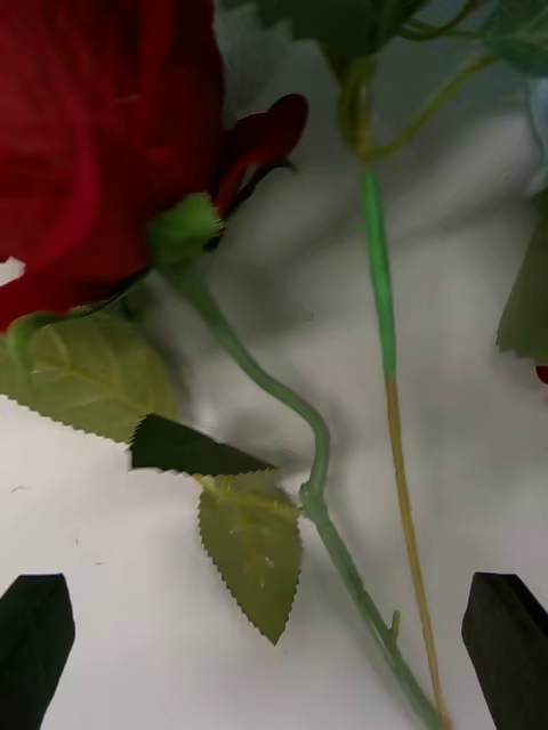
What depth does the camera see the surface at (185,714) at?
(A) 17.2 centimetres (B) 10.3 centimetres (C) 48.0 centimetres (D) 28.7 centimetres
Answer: A
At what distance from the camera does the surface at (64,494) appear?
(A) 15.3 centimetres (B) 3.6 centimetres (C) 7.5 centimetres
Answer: A
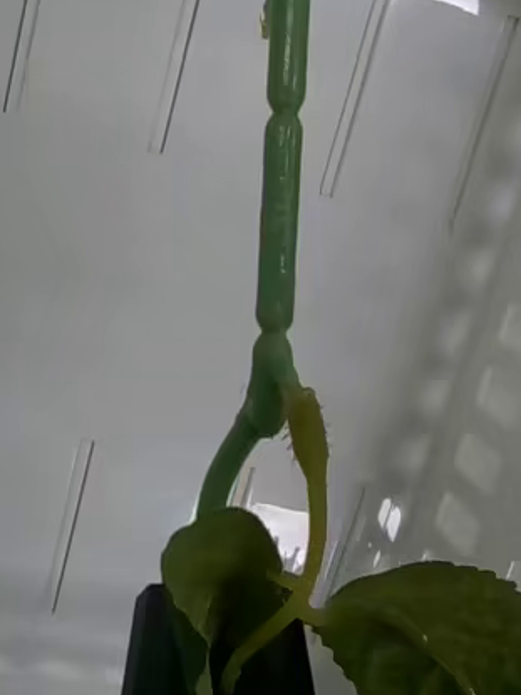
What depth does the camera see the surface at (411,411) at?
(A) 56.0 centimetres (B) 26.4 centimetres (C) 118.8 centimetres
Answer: B
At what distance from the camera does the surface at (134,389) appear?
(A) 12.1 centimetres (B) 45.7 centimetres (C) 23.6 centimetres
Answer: C
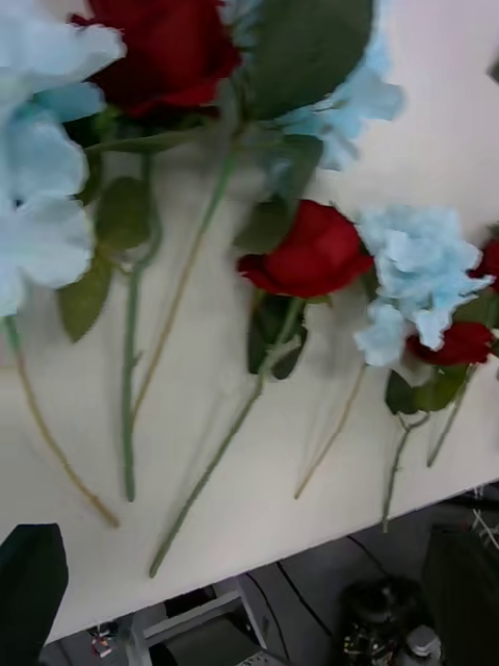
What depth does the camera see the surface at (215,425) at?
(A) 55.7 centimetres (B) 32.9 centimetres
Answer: B
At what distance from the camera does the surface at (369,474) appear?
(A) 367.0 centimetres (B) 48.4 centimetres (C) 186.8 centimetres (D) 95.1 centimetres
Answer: B
